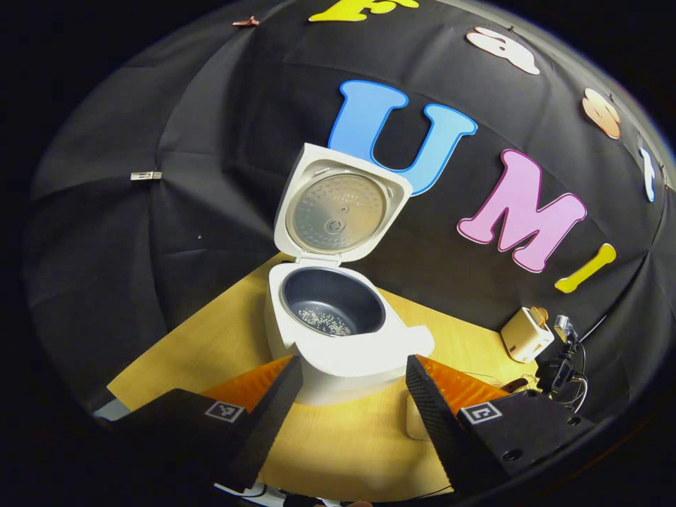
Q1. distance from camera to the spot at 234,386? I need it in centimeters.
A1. Roughly 9.6 centimeters from the viewpoint.

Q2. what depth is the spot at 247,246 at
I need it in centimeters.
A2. That's 79.4 centimeters.

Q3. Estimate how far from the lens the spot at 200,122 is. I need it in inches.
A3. 18.9 inches from the camera.

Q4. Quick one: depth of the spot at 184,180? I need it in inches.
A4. Roughly 21.8 inches.

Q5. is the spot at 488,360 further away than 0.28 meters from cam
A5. Yep

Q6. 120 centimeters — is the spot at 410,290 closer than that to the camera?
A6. Yep

